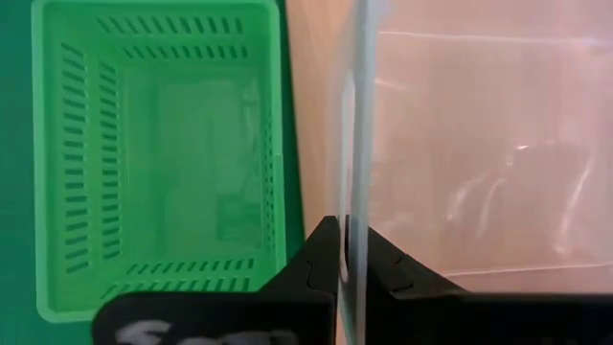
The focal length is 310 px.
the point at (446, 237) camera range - 19.2 cm.
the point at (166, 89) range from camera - 20.0 cm.
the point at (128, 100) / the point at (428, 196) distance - 19.7 cm.
